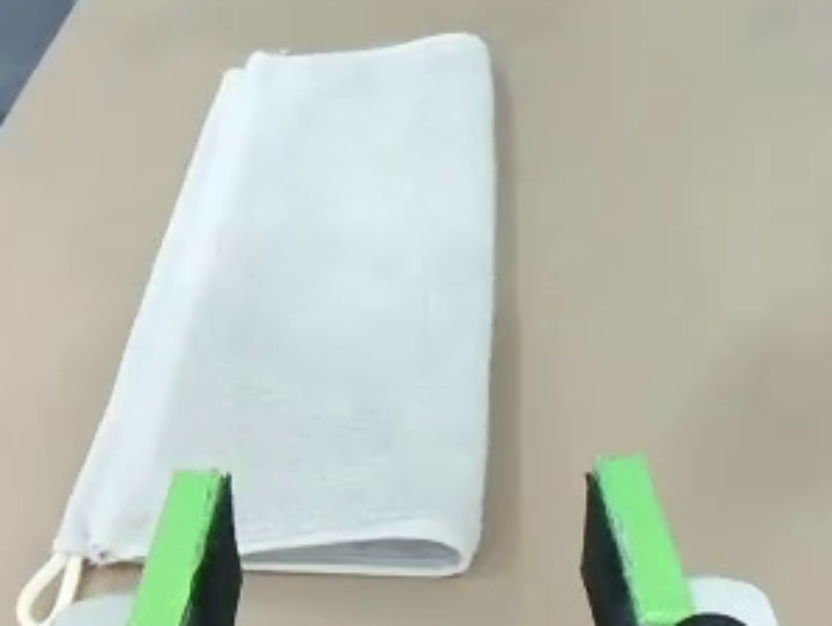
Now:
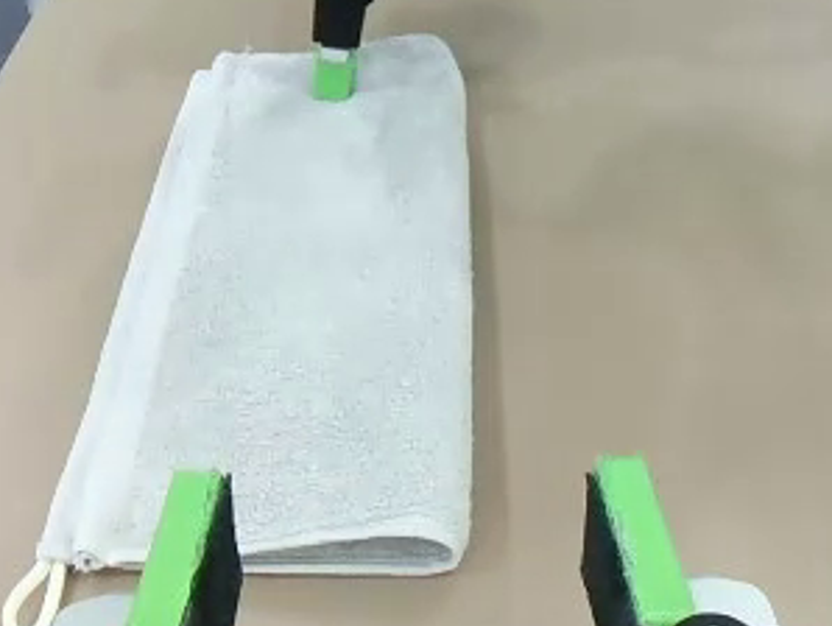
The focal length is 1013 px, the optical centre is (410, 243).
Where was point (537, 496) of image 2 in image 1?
[550, 499]
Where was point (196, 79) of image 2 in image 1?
[229, 78]
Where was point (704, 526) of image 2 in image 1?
[716, 534]
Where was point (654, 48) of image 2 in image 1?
[686, 52]
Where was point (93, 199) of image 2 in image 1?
[123, 195]
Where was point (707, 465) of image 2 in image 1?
[721, 472]
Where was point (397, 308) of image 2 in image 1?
[419, 309]
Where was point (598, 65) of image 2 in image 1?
[629, 68]
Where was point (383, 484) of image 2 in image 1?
[398, 484]
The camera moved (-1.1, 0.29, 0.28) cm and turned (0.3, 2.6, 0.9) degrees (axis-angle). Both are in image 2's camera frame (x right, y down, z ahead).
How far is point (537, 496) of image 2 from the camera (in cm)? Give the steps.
In image 1: (550, 499)
Lens distortion: small
Without the rotation = (550, 499) rotated by (-0.3, -2.6, -0.9) degrees = (508, 501)
Disparity in x = 508 - 537 = -29 px
Pixels from centre = 508 - 410 = 98 px
Depth = (focal length * move right - pixels from centre * move ahead) / disparity = (1013 * (-1.1) - 98 * 0.28) / (-29) = (-1114.3 - 27.44) / (-29) = -1141.74 / (-29) = 39.4 cm
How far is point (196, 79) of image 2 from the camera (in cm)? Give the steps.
In image 1: (229, 78)
Lens distortion: small
Without the rotation = (229, 78) rotated by (-0.3, -2.6, -0.9) degrees = (179, 85)
Disparity in x = 179 - 196 = -17 px
Pixels from centre = 179 - 410 = -231 px
Depth = (focal length * move right - pixels from centre * move ahead) / disparity = (1013 * (-1.1) - (-231) * 0.28) / (-17) = (-1114.3 - (-64.68)) / (-17) = -1049.62 / (-17) = 61.7 cm
